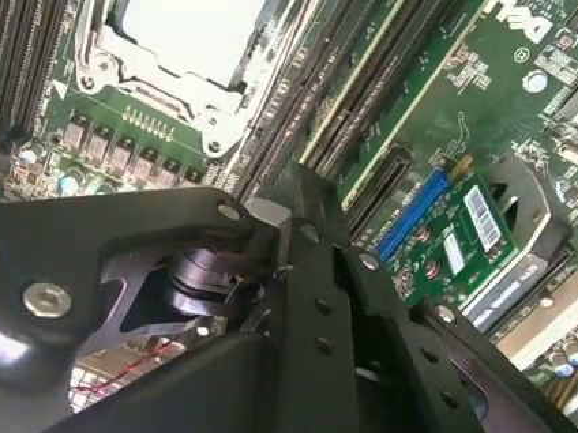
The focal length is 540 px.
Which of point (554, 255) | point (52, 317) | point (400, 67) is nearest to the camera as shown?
point (52, 317)

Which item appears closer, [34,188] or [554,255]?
[554,255]

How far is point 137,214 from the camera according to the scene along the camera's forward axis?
0.330 feet

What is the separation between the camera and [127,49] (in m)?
0.20

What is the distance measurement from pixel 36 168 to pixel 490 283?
190 mm

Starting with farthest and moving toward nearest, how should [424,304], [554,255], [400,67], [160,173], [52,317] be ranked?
[160,173] > [400,67] > [554,255] > [424,304] > [52,317]

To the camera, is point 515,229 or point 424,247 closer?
point 515,229

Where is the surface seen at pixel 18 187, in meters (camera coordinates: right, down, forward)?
(-0.124, -0.014, 0.243)

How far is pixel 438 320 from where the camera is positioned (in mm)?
121

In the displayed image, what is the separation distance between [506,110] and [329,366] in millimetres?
159

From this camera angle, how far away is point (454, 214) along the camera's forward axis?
7.74 inches

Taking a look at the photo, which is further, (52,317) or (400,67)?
(400,67)

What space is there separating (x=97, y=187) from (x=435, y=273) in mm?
148

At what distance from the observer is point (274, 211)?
0.14m

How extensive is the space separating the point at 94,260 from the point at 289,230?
5.2cm

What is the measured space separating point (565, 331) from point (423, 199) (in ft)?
0.30

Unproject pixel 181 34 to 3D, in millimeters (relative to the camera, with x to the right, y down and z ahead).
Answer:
(-39, -66, 194)

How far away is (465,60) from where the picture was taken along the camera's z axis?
199 mm

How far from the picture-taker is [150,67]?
0.20m

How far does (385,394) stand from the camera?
0.09 m

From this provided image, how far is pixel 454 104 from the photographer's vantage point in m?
0.21

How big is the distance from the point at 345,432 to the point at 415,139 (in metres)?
0.16

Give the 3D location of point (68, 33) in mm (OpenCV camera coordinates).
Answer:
(-84, -70, 204)
